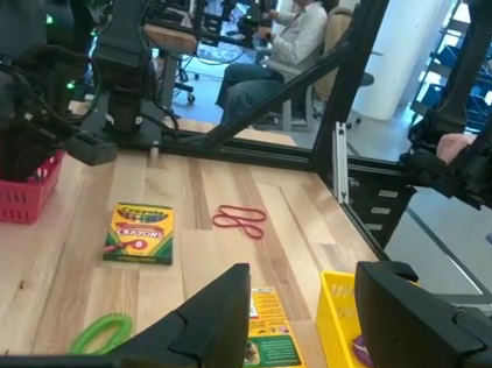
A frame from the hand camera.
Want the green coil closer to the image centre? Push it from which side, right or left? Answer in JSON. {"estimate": "left"}
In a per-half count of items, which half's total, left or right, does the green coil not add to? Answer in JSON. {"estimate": "right"}
